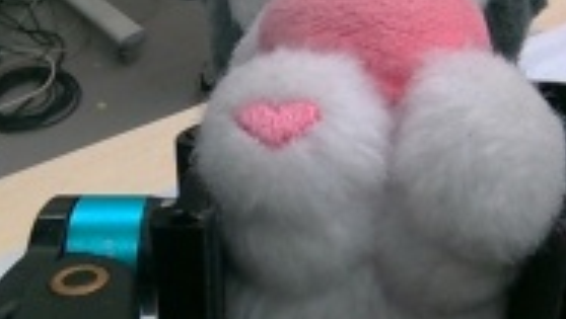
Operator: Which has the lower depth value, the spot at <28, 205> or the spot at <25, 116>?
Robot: The spot at <28, 205>.
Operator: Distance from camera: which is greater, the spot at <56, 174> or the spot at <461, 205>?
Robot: The spot at <56, 174>.
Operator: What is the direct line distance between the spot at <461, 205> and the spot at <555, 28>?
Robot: 485 millimeters.
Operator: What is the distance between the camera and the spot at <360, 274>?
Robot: 75 millimeters.
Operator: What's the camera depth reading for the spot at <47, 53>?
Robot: 1638 millimeters.
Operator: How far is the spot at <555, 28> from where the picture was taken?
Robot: 501 millimeters.
